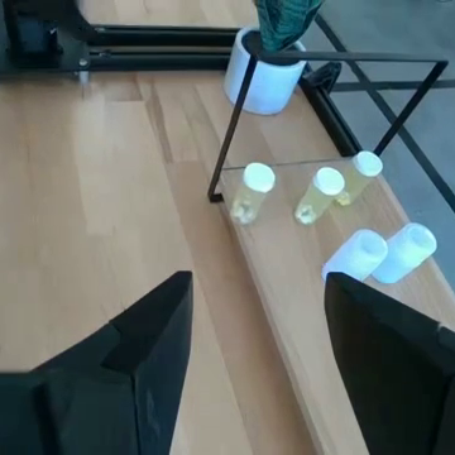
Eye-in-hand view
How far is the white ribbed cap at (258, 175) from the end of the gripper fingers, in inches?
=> 9.9 inches
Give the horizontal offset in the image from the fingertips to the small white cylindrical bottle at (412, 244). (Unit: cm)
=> 15.3 centimeters right
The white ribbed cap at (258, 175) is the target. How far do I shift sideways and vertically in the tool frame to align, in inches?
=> 0.9 inches right / 1.1 inches down
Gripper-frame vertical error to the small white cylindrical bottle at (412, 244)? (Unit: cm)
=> 8.3 centimeters down
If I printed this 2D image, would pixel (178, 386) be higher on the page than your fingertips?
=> no
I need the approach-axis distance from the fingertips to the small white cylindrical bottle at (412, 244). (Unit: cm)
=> 22.4 centimeters
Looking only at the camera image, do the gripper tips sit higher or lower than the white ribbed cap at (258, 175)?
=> lower
